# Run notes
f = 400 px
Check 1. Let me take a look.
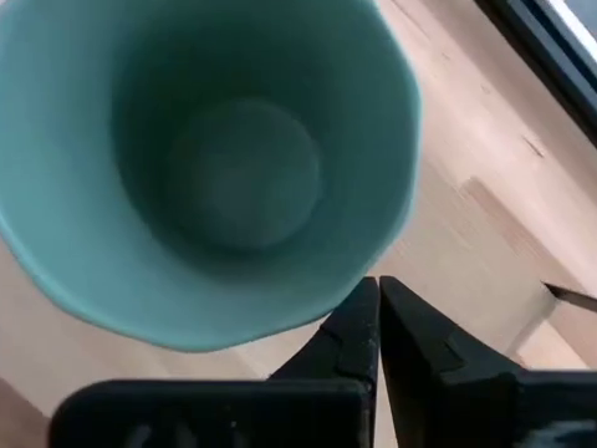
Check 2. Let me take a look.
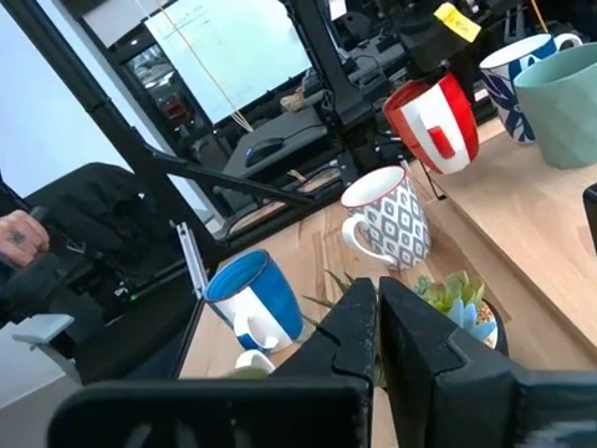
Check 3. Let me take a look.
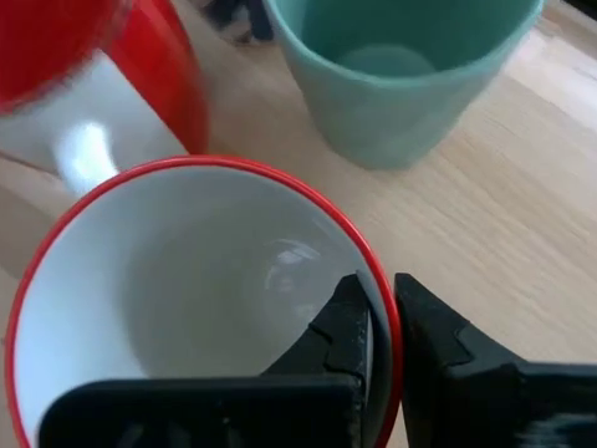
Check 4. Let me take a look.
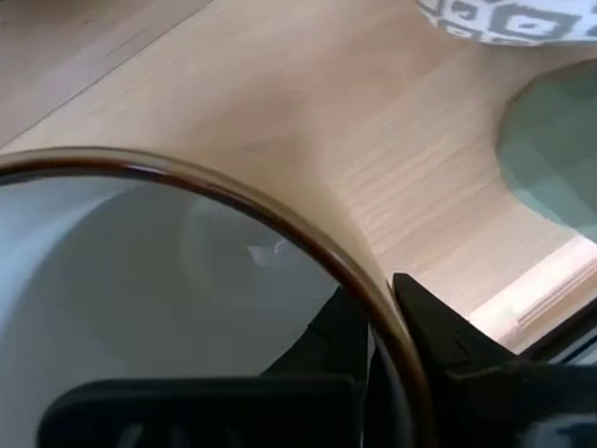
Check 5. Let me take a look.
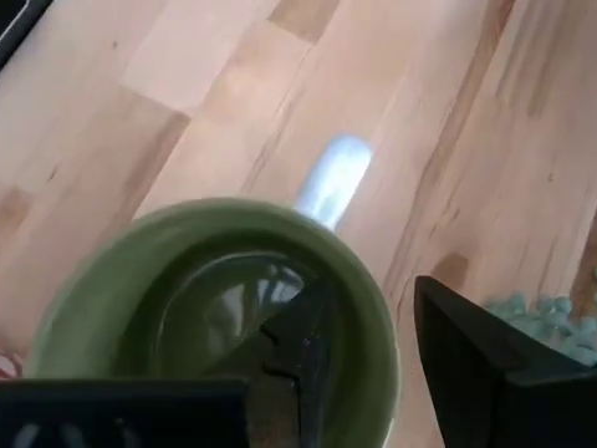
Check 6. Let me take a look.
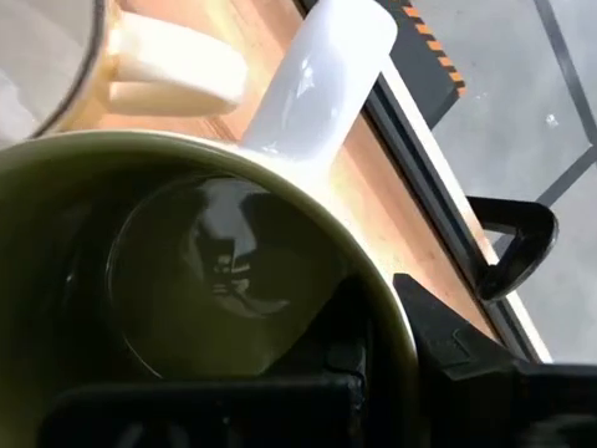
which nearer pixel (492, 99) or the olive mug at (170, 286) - the olive mug at (170, 286)
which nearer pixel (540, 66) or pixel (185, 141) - pixel (185, 141)
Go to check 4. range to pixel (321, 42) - 0.168 metres
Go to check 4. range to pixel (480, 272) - 0.217 metres
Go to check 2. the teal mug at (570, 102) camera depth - 0.345 metres
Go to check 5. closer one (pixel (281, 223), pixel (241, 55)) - pixel (281, 223)
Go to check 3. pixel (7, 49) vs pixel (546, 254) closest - pixel (7, 49)
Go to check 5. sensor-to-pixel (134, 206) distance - 0.202 metres
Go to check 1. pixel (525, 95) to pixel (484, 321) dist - 0.141 metres
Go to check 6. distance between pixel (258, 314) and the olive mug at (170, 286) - 0.030 metres
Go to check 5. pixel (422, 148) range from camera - 0.213 metres
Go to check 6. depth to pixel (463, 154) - 1.456 metres
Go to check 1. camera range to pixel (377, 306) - 0.085 metres
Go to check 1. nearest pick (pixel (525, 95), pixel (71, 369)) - pixel (71, 369)
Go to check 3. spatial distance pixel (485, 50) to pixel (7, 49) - 0.184 metres
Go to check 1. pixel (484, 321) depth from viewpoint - 0.187 metres
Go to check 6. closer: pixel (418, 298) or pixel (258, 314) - pixel (418, 298)
